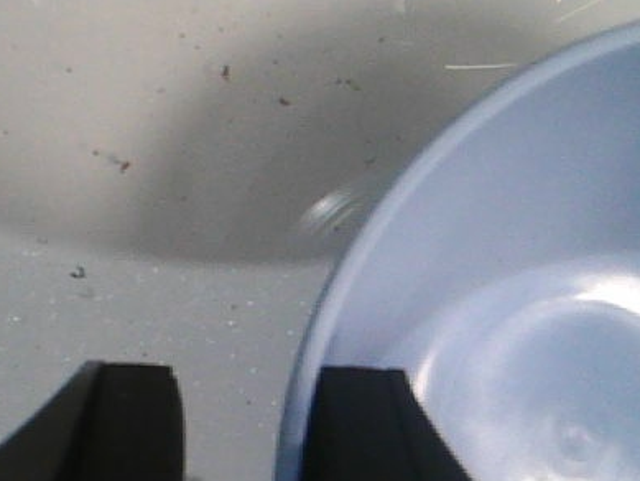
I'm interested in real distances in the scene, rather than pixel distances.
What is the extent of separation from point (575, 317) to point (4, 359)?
113mm

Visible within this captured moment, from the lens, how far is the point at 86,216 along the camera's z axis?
0.16 meters

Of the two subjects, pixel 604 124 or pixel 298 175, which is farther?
pixel 298 175

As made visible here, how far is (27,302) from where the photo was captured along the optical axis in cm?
15.3

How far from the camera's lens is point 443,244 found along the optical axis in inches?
5.54

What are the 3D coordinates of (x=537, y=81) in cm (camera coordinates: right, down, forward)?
(2.9, -2.2, 11.4)

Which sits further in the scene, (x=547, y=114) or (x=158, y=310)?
(x=158, y=310)

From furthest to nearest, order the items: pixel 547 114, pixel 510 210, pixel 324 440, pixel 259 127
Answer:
pixel 259 127, pixel 510 210, pixel 547 114, pixel 324 440

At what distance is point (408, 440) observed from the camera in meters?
0.10

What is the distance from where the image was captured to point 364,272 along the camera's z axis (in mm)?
119

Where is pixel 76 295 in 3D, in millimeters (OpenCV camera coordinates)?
(-48, 11, 155)

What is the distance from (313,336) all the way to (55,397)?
0.111 ft

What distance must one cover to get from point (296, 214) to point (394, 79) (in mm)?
35

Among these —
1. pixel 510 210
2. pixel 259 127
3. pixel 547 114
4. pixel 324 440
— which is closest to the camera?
pixel 324 440

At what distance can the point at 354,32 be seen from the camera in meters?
0.17

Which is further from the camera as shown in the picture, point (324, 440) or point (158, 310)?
point (158, 310)

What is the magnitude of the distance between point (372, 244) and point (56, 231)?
0.07 metres

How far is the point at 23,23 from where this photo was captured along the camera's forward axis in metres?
0.16

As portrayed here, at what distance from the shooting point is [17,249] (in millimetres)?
154

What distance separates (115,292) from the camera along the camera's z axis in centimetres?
15.7

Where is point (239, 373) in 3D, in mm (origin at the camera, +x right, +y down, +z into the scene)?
(-16, 26, 159)

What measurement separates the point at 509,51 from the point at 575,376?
2.68 inches
